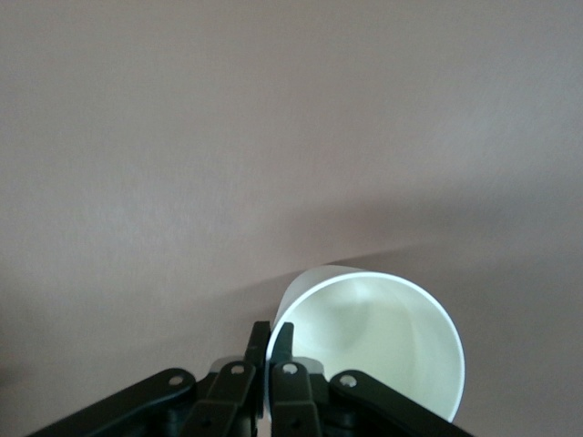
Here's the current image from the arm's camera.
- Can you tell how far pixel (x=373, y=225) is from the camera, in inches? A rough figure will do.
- 9 in or so.
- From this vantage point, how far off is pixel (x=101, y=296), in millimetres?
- Close to 231 mm.
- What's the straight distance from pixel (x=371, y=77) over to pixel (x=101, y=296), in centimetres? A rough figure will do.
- Roughly 23 cm in a straight line.
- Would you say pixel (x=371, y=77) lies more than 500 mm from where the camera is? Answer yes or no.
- no
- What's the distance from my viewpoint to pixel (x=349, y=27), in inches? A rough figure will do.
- It's roughly 9 in from the lens.
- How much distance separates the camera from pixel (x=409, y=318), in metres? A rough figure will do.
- Pixel (x=409, y=318) sits about 0.19 m away.
